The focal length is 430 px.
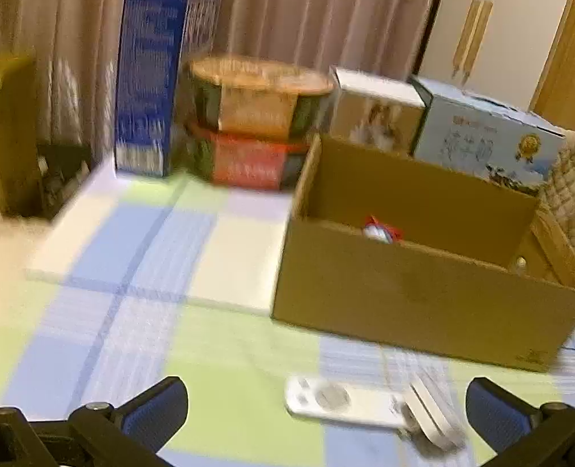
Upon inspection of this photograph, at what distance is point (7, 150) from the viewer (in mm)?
983

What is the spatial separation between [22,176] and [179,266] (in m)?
0.948

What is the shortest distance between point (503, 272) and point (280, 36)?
134.7 cm

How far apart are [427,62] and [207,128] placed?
108.4 cm

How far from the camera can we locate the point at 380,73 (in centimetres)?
155.3

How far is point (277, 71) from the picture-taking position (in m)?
0.599

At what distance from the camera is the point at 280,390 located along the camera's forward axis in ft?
1.210

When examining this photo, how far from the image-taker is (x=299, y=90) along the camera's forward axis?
1.784 ft

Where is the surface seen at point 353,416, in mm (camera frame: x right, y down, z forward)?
(55, 156, 339)

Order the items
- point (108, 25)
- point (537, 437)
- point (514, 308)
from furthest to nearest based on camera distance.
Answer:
point (108, 25)
point (514, 308)
point (537, 437)

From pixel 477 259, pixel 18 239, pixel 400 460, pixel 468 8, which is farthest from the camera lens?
pixel 468 8

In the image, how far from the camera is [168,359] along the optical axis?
376 millimetres

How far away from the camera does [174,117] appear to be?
0.579 meters

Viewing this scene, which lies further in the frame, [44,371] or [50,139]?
[50,139]

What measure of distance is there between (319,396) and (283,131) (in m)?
0.374

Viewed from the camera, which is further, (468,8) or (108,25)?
(108,25)

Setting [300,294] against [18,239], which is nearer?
[300,294]

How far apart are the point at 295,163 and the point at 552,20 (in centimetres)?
61.5

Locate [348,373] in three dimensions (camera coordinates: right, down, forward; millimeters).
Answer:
(59, 137, 398)

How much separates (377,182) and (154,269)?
0.305m

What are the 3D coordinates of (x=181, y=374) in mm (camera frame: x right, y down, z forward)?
(-98, 125, 364)

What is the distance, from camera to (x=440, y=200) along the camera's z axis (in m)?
0.553

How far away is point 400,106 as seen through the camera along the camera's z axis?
591mm
